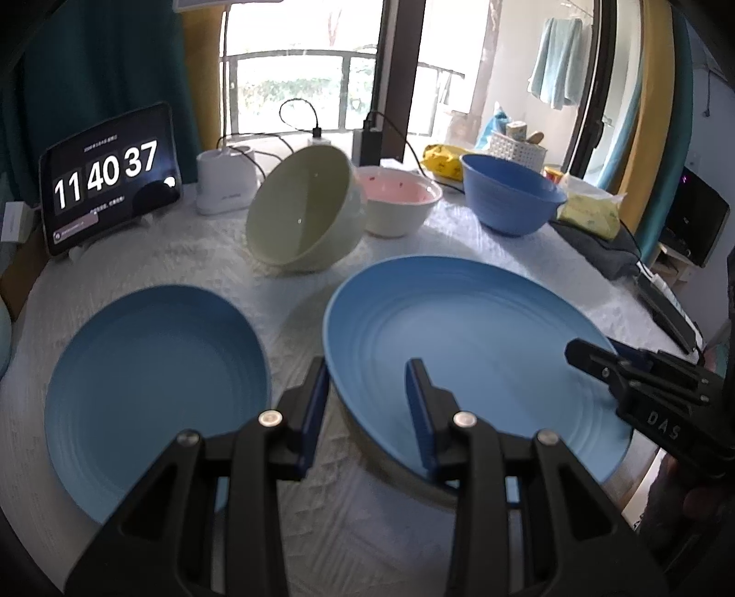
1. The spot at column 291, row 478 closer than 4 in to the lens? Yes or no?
Yes.
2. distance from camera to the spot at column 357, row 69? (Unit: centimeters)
147.3 cm.
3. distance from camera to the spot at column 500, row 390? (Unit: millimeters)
148 mm.
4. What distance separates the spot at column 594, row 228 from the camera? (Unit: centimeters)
35.0 cm.
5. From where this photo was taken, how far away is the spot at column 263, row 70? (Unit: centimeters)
127.6 cm.
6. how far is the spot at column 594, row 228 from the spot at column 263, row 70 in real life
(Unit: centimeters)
192.4 cm.
